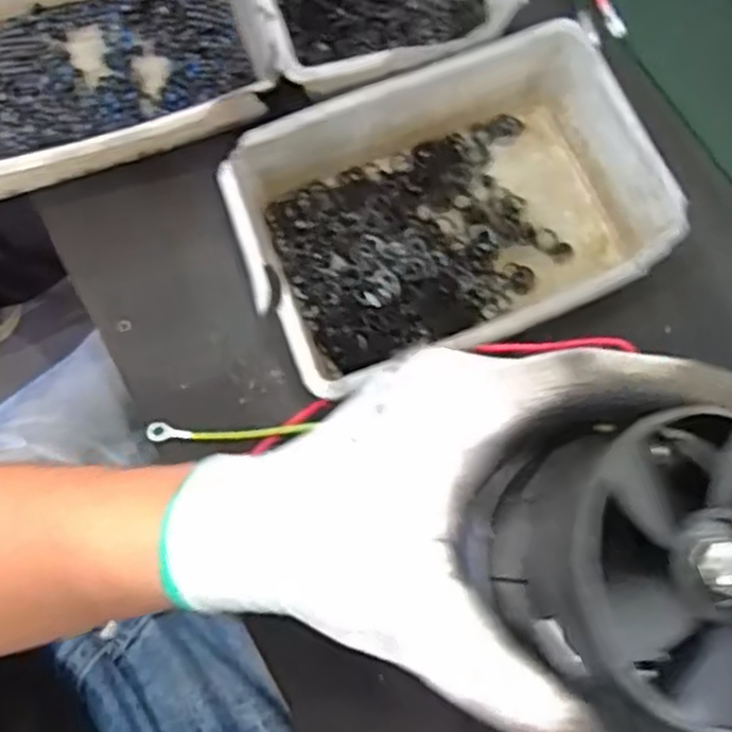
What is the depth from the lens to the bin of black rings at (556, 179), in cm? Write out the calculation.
Edges: (248, 283), (649, 137)
Physical size parallel to the image plane ≈ 21.9 cm
Size in the image = √((649 - 248)² + (283 - 137)²) = 427 px
Focal length ≈ 810 px
Distance from the camera = focal length · physical size / size in the image = 810 · 21.9 / 427 = 41.5 cm
